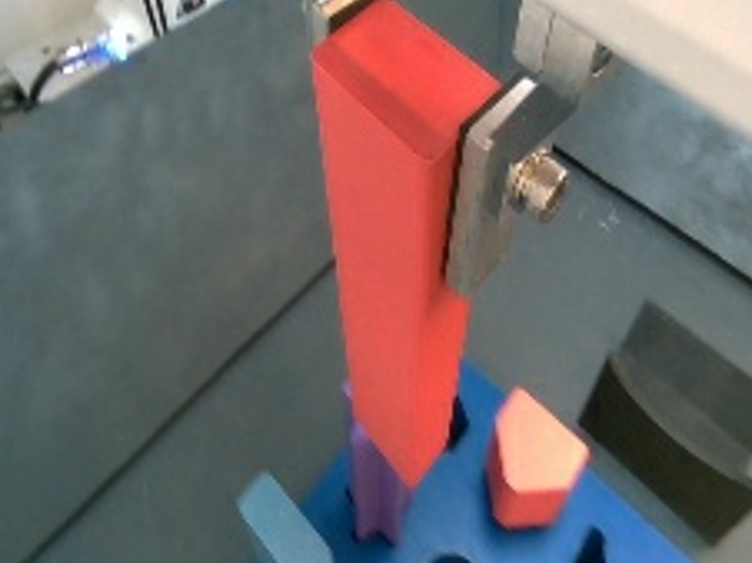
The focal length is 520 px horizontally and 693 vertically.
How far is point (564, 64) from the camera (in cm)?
9.4
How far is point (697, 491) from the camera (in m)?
0.384
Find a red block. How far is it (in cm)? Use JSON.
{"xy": [394, 98], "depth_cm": 11.8}
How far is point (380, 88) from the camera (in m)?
0.120
